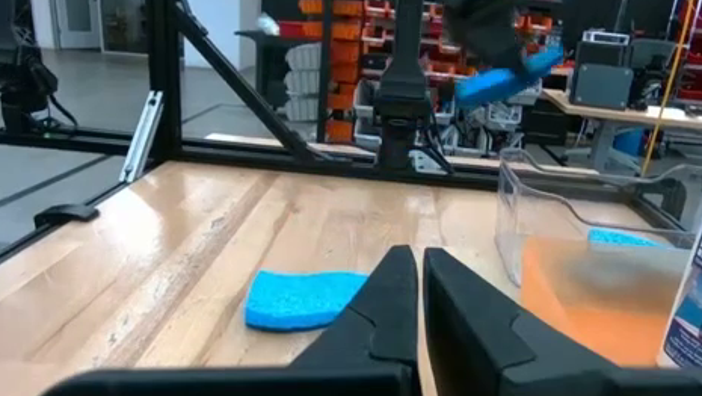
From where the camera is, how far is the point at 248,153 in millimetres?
803

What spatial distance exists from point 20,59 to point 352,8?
1.63 m

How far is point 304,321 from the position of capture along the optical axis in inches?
15.52

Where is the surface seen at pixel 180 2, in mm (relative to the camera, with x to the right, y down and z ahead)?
(-243, -280, 699)

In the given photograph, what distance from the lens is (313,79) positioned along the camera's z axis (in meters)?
2.06

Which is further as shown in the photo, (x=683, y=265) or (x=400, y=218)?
(x=400, y=218)

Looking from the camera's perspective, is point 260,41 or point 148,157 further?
point 260,41

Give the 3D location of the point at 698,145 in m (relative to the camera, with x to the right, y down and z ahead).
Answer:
(2.279, -0.341, 3.088)

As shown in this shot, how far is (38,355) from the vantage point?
1.130ft

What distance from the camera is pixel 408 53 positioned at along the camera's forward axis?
2.315ft

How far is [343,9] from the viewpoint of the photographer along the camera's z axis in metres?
2.11

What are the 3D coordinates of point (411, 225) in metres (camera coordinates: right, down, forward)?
(0.076, 0.035, 0.616)

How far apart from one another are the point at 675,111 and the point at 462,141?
3.633 ft

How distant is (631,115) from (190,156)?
2021mm

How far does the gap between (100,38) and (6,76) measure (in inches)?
173.31

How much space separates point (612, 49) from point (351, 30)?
1222mm

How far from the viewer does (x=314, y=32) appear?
7.146 feet

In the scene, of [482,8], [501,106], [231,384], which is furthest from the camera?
[501,106]

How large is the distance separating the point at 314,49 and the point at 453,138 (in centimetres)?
72.8

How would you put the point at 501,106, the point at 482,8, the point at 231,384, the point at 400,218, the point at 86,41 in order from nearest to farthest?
the point at 231,384 < the point at 482,8 < the point at 400,218 < the point at 501,106 < the point at 86,41

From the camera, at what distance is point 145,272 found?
1.505 ft

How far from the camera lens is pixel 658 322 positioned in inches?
17.13
